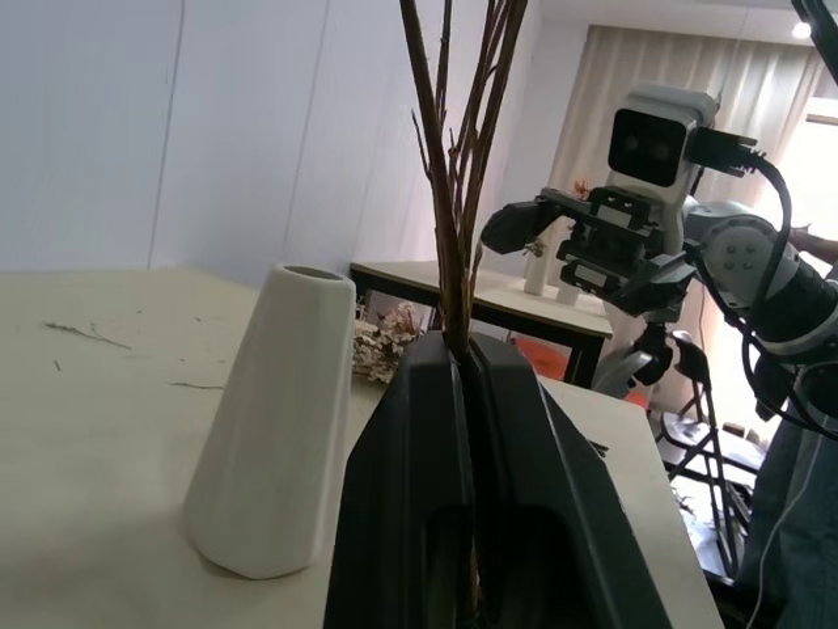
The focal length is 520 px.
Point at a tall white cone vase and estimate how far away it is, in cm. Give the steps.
Pixel: (259, 507)
Edge pixels: (237, 573), (341, 276)
Size in pixels = √((341 - 237)² + (573 - 276)²) = 315 px
Actual size ≈ 15.2 cm
Distance = focal length × actual size / size in pixels = 520 × 15.2 / 315 = 25.1 cm
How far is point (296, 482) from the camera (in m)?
0.247
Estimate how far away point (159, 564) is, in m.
0.245
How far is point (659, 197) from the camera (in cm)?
28.3
